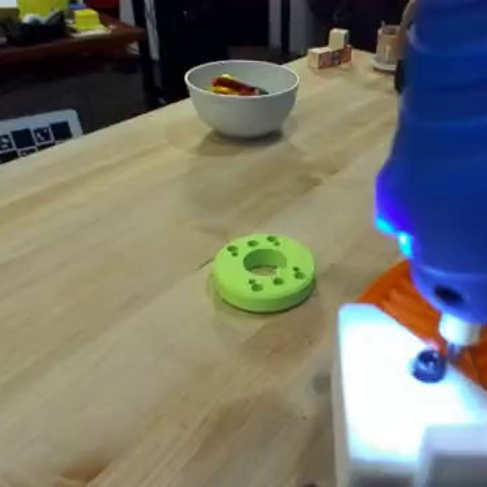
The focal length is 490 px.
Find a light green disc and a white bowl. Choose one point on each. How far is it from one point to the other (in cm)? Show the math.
Light green disc: pixel (263, 263), depth ≈ 44.3 cm
White bowl: pixel (240, 115), depth ≈ 61.4 cm
Difference in the image plane ≈ 18.5 cm
Depth difference = 61.4 − 44.3 = 17.1 cm
Total distance = √(difference in the image plane² + depth difference²) = √(18.5² + 17.1²) = 25.2 cm
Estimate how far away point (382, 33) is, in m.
0.910
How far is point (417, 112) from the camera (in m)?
0.110
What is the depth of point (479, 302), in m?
0.130
